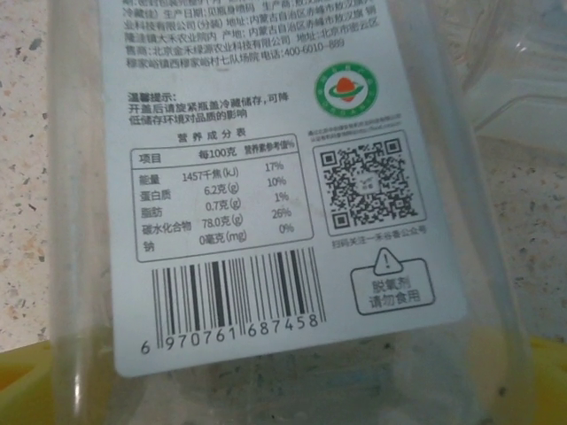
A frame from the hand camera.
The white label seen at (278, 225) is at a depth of 6.2 cm.
